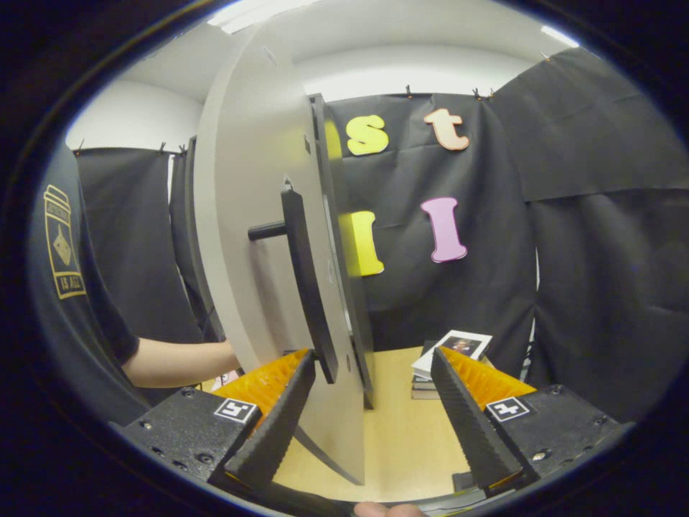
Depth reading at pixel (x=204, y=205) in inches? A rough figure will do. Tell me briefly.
In camera coordinates, pixel (x=204, y=205) has a depth of 4 inches.
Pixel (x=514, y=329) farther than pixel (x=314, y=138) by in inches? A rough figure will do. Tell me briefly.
In this image, pixel (x=514, y=329) is behind pixel (x=314, y=138) by roughly 14 inches.
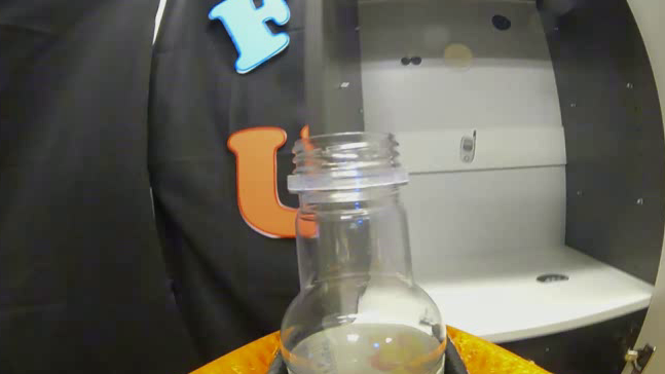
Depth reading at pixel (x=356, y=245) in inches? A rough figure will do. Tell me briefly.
In camera coordinates, pixel (x=356, y=245) has a depth of 4 inches.
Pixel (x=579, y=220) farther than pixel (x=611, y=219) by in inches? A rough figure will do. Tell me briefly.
In this image, pixel (x=579, y=220) is behind pixel (x=611, y=219) by roughly 4 inches.
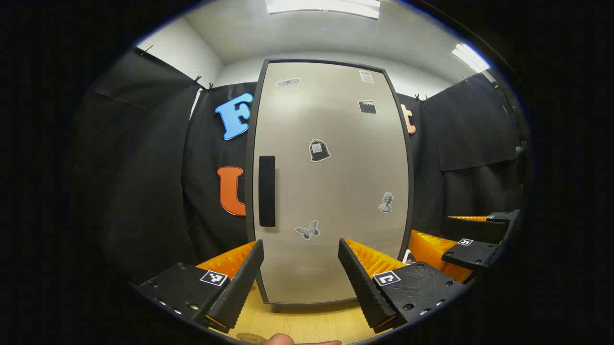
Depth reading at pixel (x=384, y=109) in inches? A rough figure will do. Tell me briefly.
In camera coordinates, pixel (x=384, y=109) has a depth of 13 inches.
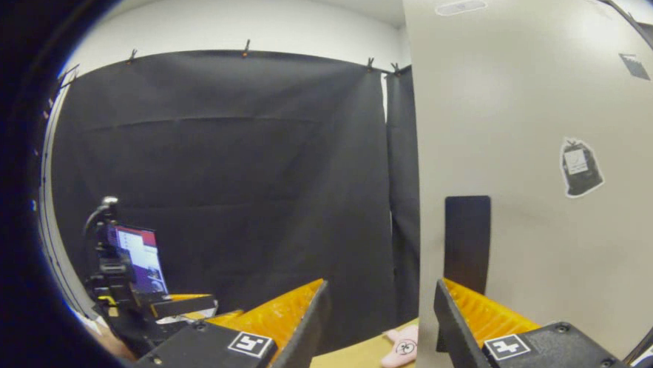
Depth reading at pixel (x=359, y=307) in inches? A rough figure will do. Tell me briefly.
In camera coordinates, pixel (x=359, y=307) has a depth of 40 inches.
